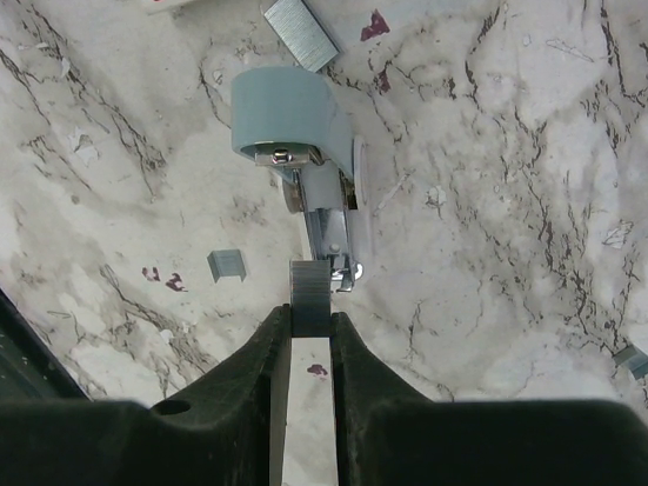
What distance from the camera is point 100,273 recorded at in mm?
216

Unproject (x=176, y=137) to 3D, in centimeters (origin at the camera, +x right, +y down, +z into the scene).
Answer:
(-5.6, -4.0, 17.7)

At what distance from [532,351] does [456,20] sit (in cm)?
14.0

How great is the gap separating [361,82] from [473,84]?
1.45 inches

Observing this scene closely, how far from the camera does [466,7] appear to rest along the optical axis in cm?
14.2

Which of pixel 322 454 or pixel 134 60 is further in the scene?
pixel 322 454

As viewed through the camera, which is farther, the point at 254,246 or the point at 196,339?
the point at 196,339

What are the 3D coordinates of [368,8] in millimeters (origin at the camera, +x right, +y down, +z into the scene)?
(14, -73, 146)

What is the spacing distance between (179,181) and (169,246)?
3.2 centimetres

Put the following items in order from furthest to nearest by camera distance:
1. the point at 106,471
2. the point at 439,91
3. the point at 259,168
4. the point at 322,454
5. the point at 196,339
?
1. the point at 322,454
2. the point at 196,339
3. the point at 259,168
4. the point at 439,91
5. the point at 106,471

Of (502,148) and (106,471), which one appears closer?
(106,471)

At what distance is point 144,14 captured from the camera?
0.16 meters

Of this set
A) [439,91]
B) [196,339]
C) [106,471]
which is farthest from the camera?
[196,339]

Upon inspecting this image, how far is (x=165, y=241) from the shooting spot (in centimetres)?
20.1

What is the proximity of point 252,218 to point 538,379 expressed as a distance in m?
0.15

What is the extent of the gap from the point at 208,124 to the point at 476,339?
0.14m

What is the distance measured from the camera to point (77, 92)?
0.17m

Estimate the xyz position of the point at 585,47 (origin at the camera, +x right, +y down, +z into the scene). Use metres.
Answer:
(0.081, -0.060, 0.142)

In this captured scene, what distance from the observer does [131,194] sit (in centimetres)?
19.3

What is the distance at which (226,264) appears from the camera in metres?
0.20

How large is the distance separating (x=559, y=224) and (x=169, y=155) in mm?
151

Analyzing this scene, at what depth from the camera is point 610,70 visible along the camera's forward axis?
0.471ft

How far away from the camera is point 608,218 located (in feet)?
0.55
